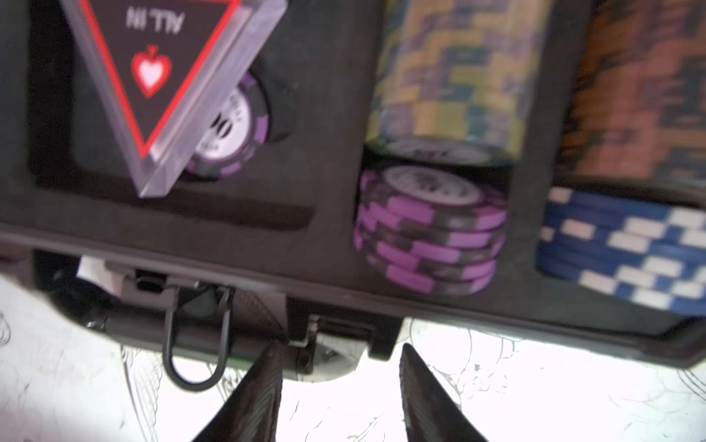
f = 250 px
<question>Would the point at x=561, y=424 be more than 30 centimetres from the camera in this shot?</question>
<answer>no</answer>
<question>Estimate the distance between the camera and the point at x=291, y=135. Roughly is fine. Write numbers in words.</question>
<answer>nine centimetres</answer>
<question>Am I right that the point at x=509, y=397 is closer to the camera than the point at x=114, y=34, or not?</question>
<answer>no</answer>
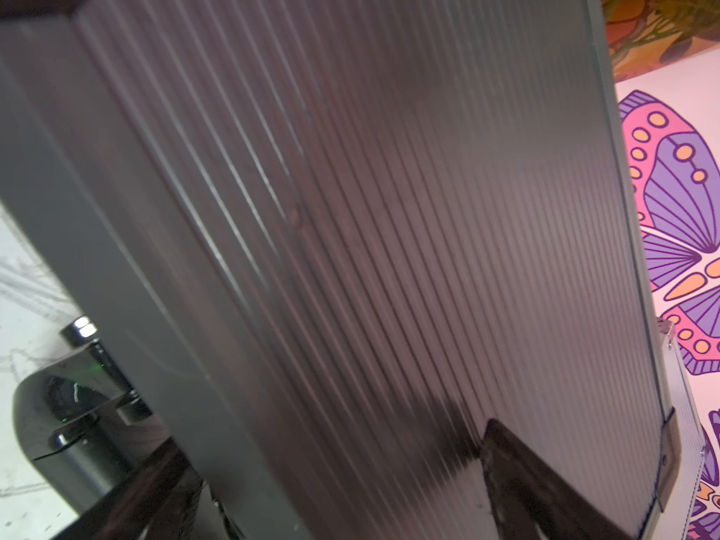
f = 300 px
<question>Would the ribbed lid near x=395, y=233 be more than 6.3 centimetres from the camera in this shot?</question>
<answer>yes</answer>
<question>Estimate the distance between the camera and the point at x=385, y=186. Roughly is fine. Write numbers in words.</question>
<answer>eight centimetres</answer>
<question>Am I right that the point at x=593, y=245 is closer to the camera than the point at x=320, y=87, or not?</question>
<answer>no</answer>
